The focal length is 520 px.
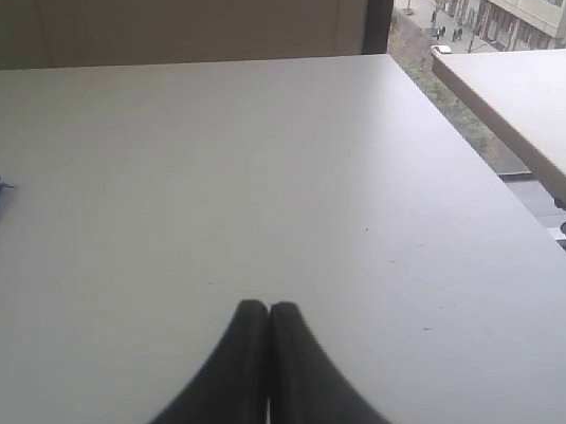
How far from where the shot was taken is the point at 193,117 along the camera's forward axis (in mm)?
573

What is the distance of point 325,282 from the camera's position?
0.361m

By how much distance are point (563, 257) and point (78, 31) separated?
664 mm

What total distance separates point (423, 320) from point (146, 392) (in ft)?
0.566

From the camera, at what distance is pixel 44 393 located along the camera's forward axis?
28.6 centimetres

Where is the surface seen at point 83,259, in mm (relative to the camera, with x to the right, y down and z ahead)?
(-146, 35, 378)

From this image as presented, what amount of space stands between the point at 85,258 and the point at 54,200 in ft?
0.292

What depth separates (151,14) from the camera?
736mm

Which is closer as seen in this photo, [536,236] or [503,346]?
[503,346]

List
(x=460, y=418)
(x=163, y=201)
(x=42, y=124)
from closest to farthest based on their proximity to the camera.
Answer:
(x=460, y=418)
(x=163, y=201)
(x=42, y=124)

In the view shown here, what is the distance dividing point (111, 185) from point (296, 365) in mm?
405

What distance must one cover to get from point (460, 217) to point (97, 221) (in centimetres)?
29.1

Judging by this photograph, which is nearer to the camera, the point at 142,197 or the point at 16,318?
the point at 16,318

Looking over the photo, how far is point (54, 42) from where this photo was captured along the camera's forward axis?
730 mm

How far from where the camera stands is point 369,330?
32.6cm

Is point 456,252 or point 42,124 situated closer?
point 456,252

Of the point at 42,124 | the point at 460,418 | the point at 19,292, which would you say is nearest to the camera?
the point at 460,418

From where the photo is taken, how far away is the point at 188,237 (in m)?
0.399

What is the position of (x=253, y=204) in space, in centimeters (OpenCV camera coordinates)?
(-2.5, -0.6, 43.7)

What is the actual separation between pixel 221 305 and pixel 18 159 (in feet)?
0.932

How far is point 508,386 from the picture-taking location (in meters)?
0.296

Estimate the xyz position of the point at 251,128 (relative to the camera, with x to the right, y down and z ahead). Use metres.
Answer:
(-0.034, -0.089, 0.552)

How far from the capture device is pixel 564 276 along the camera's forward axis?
0.369 meters
